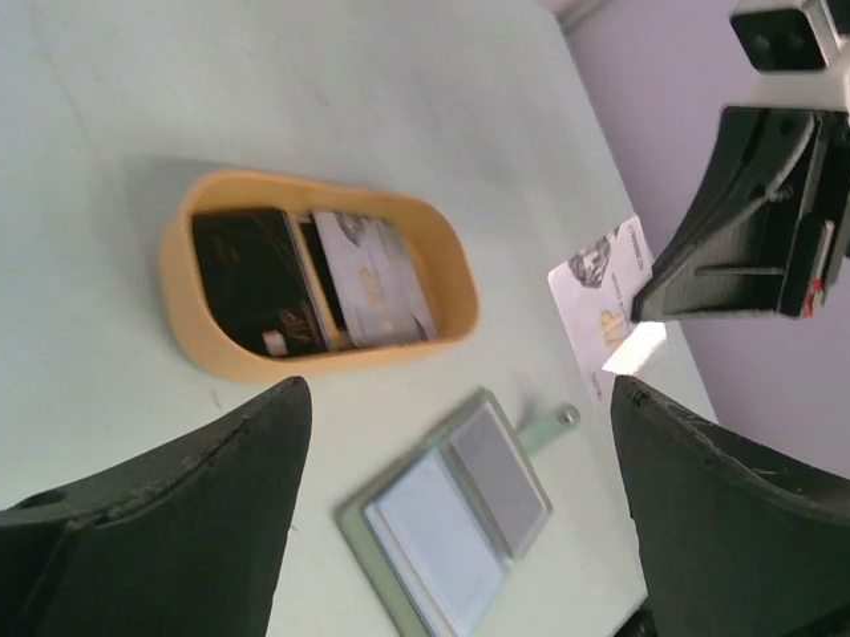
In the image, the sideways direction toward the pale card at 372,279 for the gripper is left.
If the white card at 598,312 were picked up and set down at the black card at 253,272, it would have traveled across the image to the left.
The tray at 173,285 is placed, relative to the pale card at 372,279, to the left in this shot.
